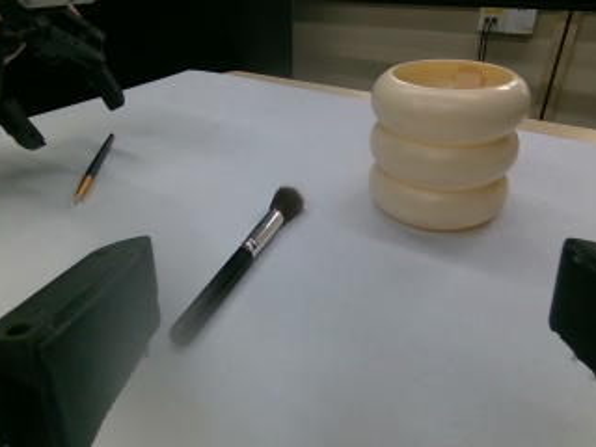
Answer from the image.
If a text caption were centered exactly between the thin brush located at (95,166) and the makeup brush located at (239,261), on which side of the caption would the thin brush located at (95,166) be: left or right?
A. left B. right
A.
Which direction, right or left in the image, do you nudge the thin brush located at (95,166) to move it farther from the makeup brush located at (239,261)?
A. right B. left
B.
Would the makeup brush located at (239,261) take up less of the picture if it were relocated to the thin brush located at (95,166)'s position?
A. no B. yes
B.
